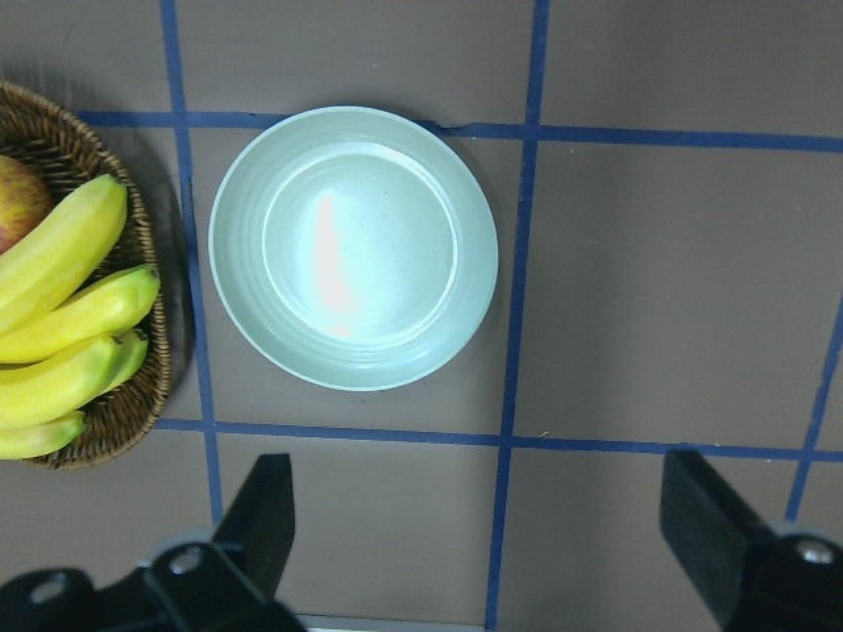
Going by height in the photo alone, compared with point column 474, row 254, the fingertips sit lower.
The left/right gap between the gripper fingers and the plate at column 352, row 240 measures 0.074 m to the left.
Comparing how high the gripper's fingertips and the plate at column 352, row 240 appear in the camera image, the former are lower.
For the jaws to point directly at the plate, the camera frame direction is up.
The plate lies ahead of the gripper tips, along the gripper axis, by 0.286 m.
